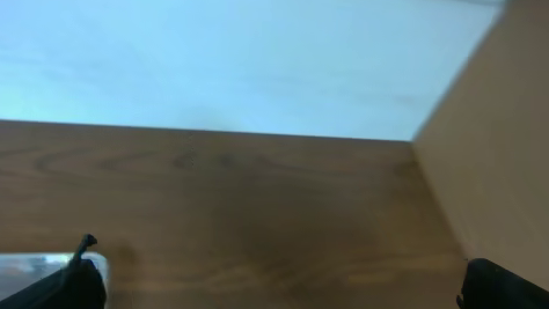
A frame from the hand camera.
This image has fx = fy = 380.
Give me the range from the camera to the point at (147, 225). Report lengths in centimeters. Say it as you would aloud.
Sixty-three centimetres.
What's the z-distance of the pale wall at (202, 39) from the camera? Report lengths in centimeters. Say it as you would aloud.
Sixty-five centimetres.
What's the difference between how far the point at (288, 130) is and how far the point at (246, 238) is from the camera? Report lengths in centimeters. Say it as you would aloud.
Eighteen centimetres.
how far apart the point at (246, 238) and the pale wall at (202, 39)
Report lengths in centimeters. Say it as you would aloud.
Thirty-five centimetres.
